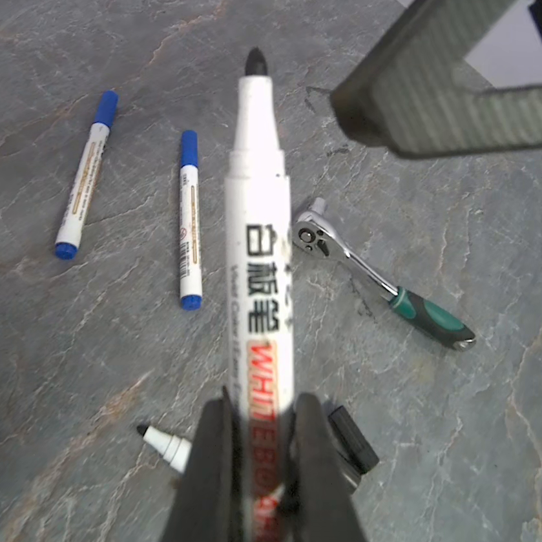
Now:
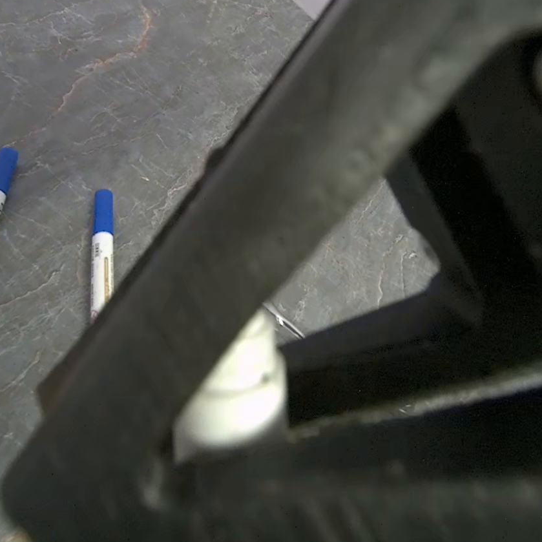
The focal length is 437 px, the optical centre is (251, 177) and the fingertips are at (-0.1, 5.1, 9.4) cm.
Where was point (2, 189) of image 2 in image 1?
[106, 124]
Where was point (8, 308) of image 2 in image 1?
[113, 221]
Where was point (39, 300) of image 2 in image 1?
[137, 218]
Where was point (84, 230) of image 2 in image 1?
[173, 165]
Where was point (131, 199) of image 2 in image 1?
[213, 142]
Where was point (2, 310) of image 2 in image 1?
[108, 222]
